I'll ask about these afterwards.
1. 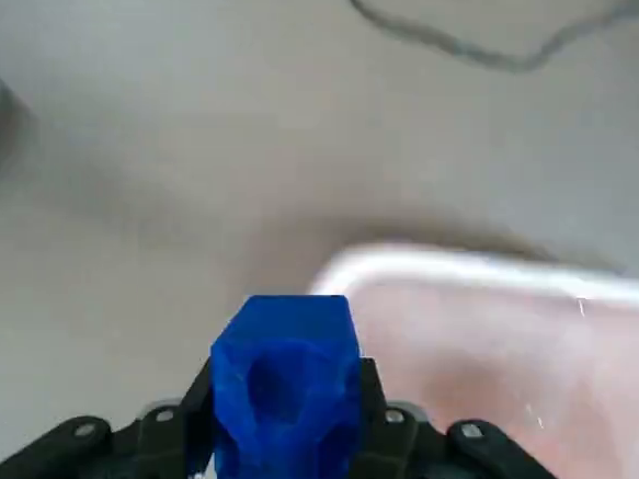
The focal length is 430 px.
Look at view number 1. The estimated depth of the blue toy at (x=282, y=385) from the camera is 12.9 centimetres.
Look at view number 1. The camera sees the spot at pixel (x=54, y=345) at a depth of 42.9 centimetres.
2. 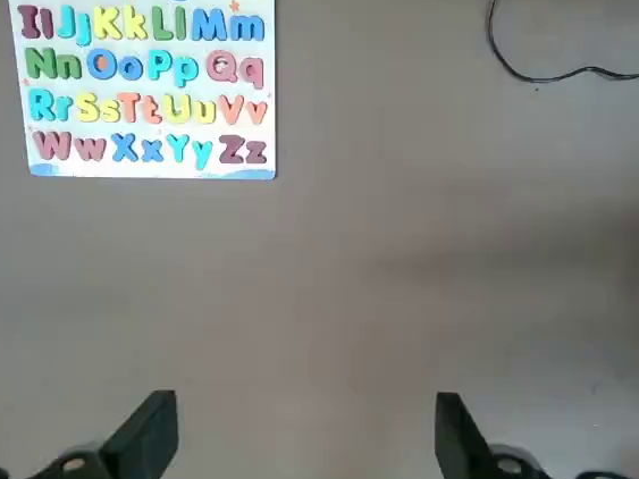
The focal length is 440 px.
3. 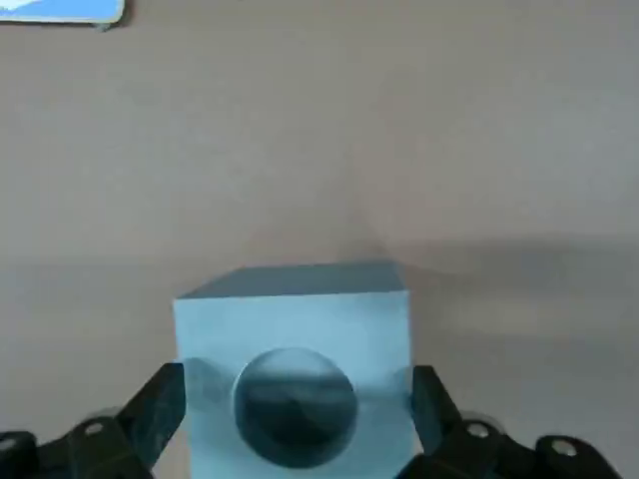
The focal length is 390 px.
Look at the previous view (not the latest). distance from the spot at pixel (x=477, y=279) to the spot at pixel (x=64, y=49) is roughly 56.1 centimetres
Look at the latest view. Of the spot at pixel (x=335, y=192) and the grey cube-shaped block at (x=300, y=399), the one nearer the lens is the grey cube-shaped block at (x=300, y=399).
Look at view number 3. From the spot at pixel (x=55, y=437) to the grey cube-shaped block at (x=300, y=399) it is 19.5 centimetres.
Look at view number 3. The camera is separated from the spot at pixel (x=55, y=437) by 24.8 centimetres.
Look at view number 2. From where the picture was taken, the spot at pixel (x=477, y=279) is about 54.8 centimetres away.
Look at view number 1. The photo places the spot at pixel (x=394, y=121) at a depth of 40.5 centimetres.
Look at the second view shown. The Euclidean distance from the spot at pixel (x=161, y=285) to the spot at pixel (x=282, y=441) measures 27.1 centimetres.
